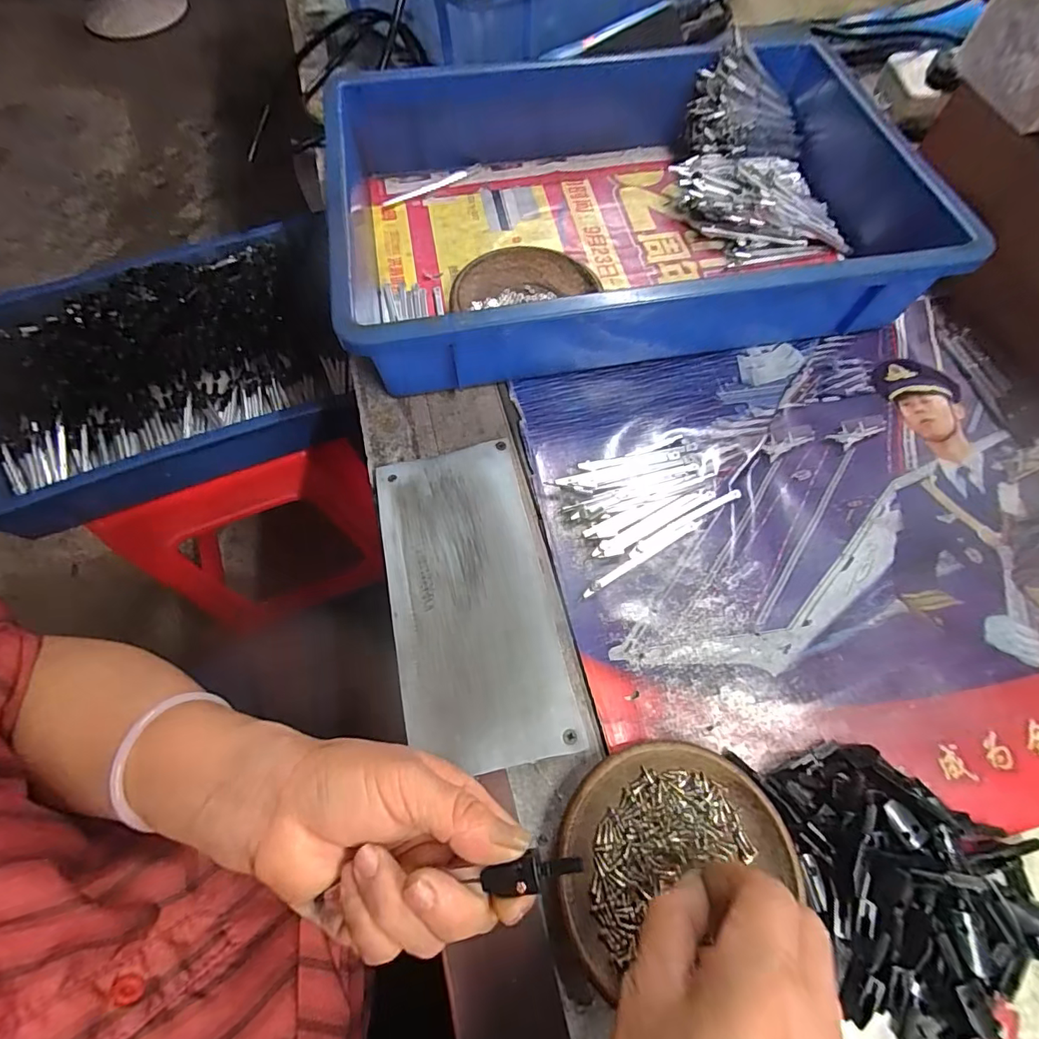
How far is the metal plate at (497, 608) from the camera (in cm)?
30.1
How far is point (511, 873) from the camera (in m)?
0.193
